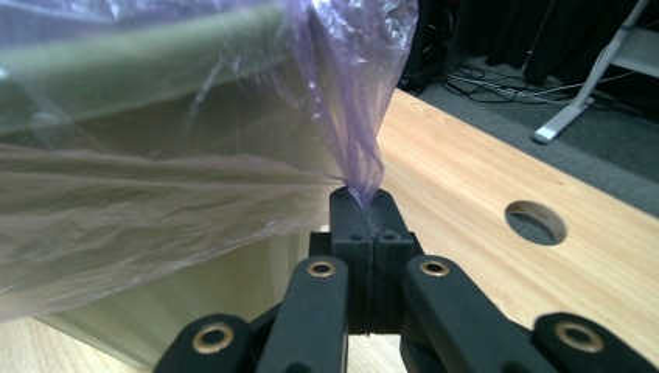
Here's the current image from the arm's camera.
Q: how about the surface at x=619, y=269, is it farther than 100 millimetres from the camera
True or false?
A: true
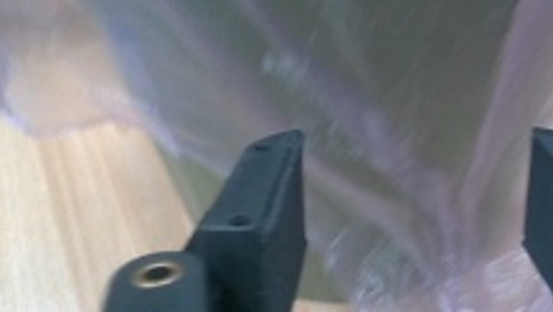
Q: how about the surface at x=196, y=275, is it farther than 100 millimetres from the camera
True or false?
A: false
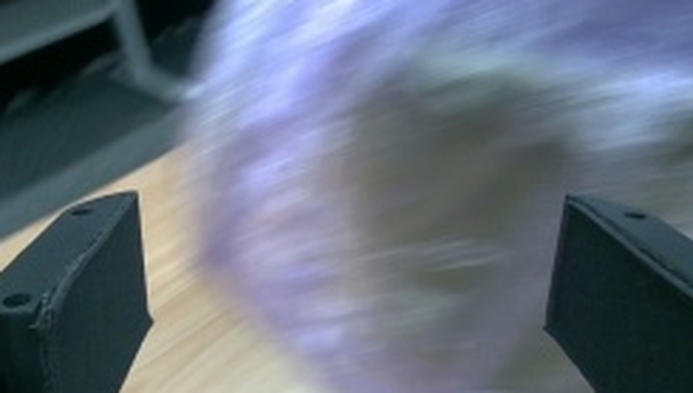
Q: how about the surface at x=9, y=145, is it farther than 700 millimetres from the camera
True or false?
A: true
